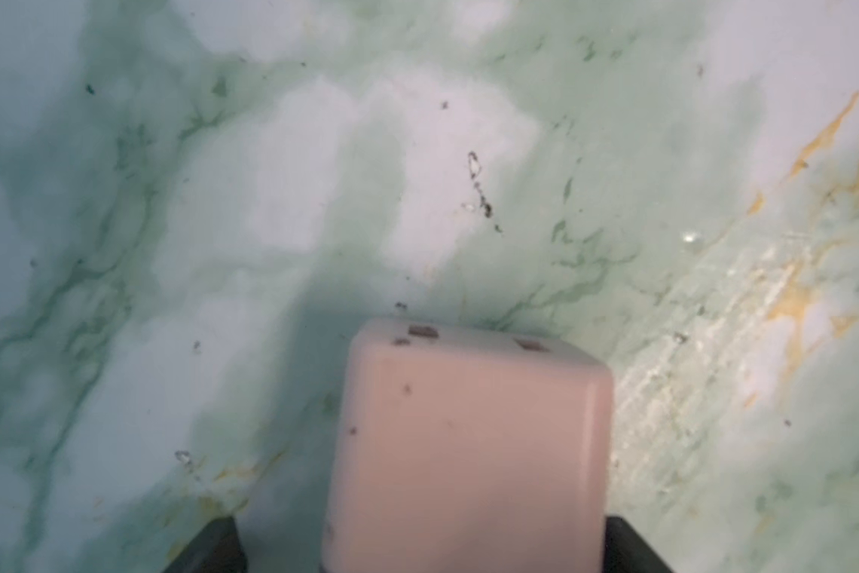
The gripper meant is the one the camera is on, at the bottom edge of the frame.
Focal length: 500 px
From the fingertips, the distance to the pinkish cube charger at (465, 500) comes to 3 cm.
